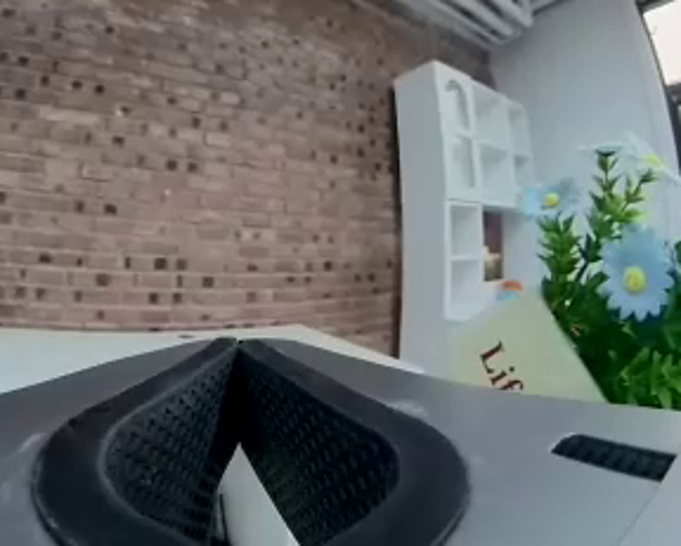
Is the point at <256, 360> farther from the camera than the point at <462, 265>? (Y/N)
N
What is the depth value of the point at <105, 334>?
998 millimeters
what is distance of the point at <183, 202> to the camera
1140 millimeters
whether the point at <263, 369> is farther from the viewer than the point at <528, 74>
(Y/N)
N
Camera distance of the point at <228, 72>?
1179 millimeters
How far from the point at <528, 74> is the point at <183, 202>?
2488 millimeters
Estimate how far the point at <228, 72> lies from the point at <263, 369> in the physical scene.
1394 millimeters
